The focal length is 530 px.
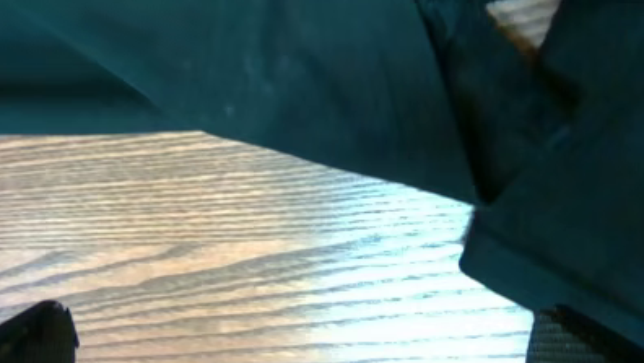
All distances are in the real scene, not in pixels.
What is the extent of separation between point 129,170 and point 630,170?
17.7 centimetres

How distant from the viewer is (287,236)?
0.676 feet

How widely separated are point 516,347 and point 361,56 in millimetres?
122

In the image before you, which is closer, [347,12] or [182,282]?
[347,12]

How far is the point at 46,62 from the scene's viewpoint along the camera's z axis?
195 mm

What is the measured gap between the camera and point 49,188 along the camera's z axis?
23.2 centimetres

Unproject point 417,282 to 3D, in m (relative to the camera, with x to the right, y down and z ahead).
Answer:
(0.035, 0.037, 0.198)

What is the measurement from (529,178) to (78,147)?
0.568ft

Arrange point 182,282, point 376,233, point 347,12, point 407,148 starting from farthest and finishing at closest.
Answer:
point 182,282, point 376,233, point 407,148, point 347,12

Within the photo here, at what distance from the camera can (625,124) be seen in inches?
5.85

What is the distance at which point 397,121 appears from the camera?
0.17 meters

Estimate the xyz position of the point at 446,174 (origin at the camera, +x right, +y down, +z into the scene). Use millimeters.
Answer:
(40, -2, 171)

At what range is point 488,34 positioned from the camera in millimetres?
149

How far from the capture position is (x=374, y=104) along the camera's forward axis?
16.6 centimetres

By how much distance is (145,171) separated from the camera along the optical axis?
0.21 meters

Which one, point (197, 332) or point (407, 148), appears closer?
point (407, 148)

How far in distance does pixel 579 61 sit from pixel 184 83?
12.2cm

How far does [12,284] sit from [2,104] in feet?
0.37

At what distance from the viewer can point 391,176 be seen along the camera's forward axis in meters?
0.18

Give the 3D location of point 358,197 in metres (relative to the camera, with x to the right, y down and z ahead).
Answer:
(0.013, 0.005, 0.188)

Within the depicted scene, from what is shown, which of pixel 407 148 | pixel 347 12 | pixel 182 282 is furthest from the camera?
pixel 182 282

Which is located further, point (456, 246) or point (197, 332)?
point (197, 332)

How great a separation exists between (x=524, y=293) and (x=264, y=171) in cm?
9.8
